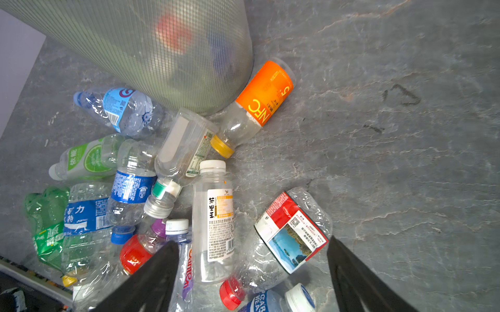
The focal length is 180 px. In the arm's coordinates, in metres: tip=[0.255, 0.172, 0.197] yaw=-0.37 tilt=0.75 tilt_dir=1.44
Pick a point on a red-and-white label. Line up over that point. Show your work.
Red-and-white label: pixel (294, 237)
Where the gripper would land: (274, 220)
Offset right in the picture ≈ 0.023 m
Offset up in the picture ≈ -0.019 m
Picture right, in the arm's axes = (cos(yaw), sin(yaw)) = (cos(-0.37), sin(-0.37)) = (0.932, -0.362)
Picture up, in the arm's axes = (-sin(yaw), cos(yaw)) = (0.362, 0.932)
Move = offset right × picture right + offset up × picture up = 0.023 × (0.932, -0.362) + (-0.019) × (0.362, 0.932) = (0.015, -0.026) m
Target = tip + move = (0.255, 0.172) + (0.015, -0.026) = (0.270, 0.146) m
Length of the move = √(0.015² + (-0.026)²) = 0.030 m
Lined up before the move (within 0.02 m)? 0.030 ≥ 0.02, so no
